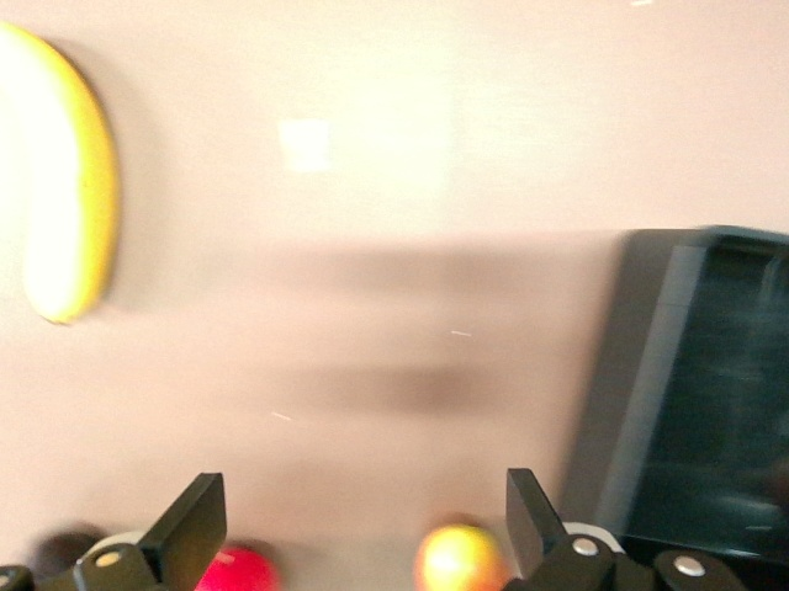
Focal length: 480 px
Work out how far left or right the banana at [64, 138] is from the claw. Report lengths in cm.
Left by 19.8 centimetres
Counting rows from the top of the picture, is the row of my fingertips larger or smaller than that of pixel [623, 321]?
Larger
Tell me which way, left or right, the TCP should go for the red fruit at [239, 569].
Left
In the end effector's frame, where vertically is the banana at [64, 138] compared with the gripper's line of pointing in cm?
Up by 15.2 centimetres
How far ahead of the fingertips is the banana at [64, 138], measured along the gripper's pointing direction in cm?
14.5 centimetres
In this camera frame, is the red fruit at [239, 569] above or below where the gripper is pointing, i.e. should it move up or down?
Down
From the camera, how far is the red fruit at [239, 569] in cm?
34.6 centimetres
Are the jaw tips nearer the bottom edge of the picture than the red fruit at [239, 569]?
No
